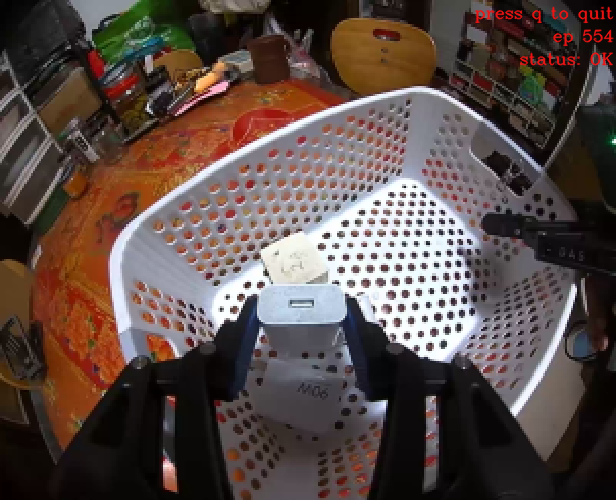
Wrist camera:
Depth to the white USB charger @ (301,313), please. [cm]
10.8 cm
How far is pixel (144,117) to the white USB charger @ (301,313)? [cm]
67.0 cm
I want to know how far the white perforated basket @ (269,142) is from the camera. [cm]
16.2 cm
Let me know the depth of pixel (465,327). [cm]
19.3 cm
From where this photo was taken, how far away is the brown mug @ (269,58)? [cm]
44.9 cm
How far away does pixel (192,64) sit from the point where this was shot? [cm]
70.9 cm
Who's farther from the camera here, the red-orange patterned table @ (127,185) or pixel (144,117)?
pixel (144,117)
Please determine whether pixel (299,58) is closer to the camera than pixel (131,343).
no
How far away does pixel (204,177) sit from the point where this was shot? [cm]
15.2 cm
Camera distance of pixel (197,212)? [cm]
16.7 cm
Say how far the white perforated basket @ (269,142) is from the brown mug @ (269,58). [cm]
47.9 cm
